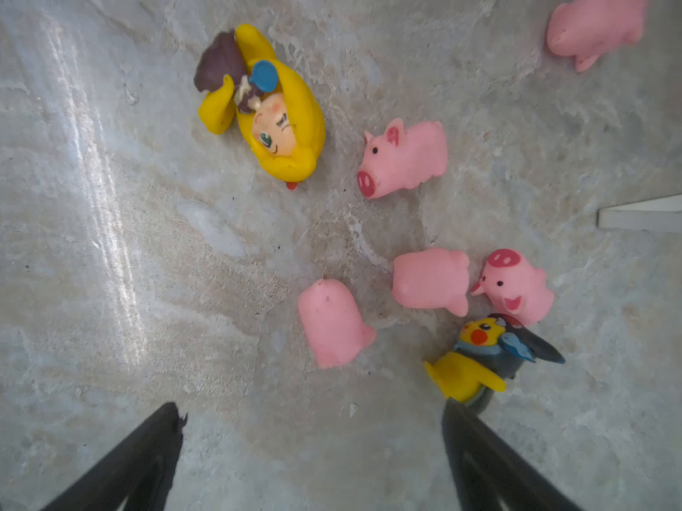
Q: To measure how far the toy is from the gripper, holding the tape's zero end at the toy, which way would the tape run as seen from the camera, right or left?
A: Left
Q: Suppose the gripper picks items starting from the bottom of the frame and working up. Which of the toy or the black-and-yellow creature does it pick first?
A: The black-and-yellow creature
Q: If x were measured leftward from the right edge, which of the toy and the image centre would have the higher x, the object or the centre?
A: The centre
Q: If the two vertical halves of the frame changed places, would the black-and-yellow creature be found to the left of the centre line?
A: Yes
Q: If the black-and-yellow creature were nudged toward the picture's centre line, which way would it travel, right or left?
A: Left
